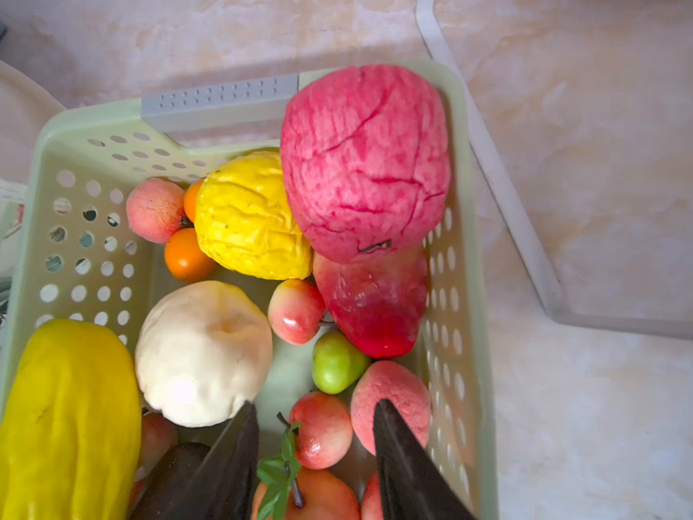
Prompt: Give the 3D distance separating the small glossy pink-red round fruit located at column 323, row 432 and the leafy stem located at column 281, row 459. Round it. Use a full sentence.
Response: From the small glossy pink-red round fruit located at column 323, row 432 to the leafy stem located at column 281, row 459 it is 2cm.

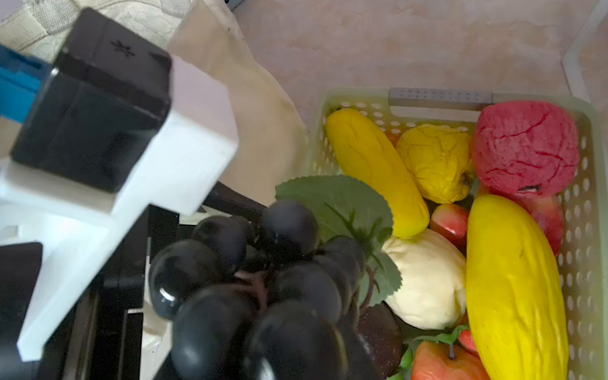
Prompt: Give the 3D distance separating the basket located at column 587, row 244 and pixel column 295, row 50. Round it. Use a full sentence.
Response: From the basket located at column 587, row 244 to pixel column 295, row 50 it is 35cm.

